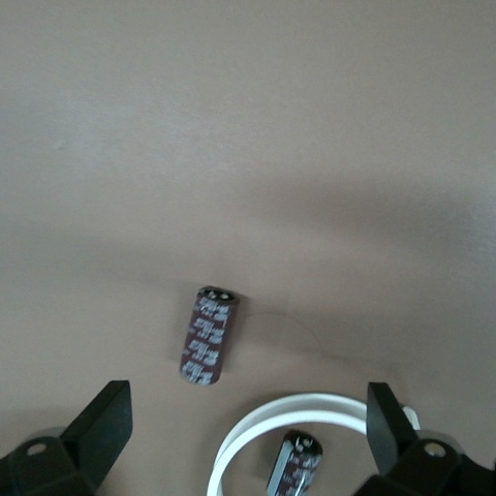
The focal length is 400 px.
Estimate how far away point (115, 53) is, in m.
0.26
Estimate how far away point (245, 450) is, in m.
0.31
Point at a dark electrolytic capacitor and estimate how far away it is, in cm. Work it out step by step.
Pixel: (299, 457)
Edges: (276, 460), (314, 473)
Span in the image = sqrt((314 - 276)**2 + (473 - 460)**2) = 40 px
Physical span ~ 2.9 cm
Distance from the camera = focal length * physical span / span in the image = 400 * 2.9 / 40 = 29.0 cm
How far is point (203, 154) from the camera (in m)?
0.27
